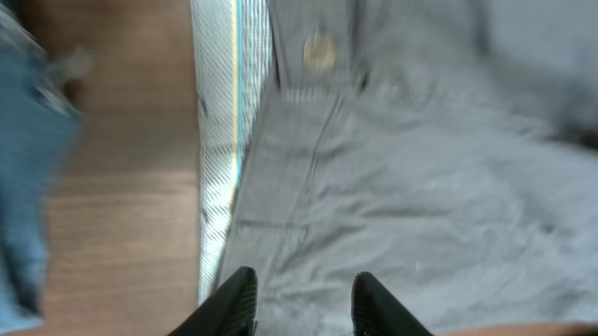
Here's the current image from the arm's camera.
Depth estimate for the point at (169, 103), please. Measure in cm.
16.4 centimetres

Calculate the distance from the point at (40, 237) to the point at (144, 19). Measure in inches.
5.6 inches

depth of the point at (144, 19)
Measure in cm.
14.2 centimetres

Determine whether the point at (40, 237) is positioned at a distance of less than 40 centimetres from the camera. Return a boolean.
True

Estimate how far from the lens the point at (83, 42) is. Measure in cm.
14.1 centimetres

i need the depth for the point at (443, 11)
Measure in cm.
17.0 centimetres

